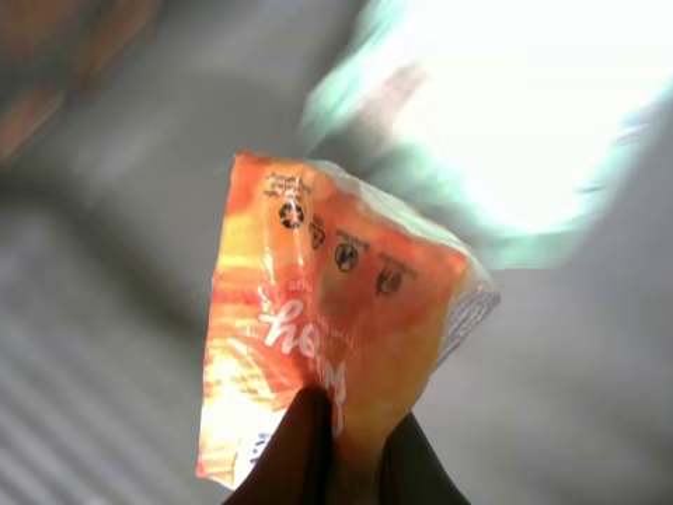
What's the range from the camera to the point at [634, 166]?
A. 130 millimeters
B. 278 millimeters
A
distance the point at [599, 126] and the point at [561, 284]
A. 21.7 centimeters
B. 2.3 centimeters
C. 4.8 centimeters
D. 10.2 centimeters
C
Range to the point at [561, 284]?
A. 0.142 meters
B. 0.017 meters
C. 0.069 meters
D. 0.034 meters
A
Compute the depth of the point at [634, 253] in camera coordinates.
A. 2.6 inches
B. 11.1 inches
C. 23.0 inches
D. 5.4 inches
D
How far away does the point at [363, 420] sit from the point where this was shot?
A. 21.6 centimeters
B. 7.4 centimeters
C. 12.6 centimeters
B
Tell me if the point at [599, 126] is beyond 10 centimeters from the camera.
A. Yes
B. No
A
